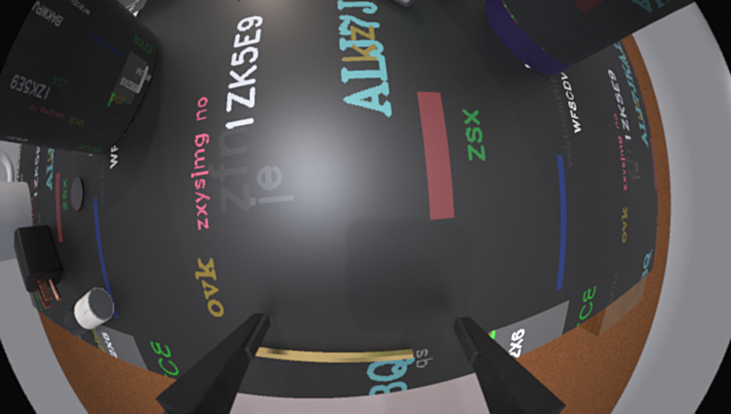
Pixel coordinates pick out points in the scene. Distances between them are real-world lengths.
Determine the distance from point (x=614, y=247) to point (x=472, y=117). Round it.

The actual distance between point (x=614, y=247) and point (x=472, y=117) is close to 5 inches.

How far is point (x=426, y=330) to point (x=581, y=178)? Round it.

As the crow flies, point (x=426, y=330) to point (x=581, y=178) is 4 inches.

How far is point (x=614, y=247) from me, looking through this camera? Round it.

The picture puts point (x=614, y=247) at a depth of 4 inches.

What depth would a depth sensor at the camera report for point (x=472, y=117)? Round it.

From where the picture was taken, point (x=472, y=117) is about 3 inches away.

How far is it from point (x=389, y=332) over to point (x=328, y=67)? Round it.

Measured point to point, point (x=389, y=332) and point (x=328, y=67) are 4 inches apart.

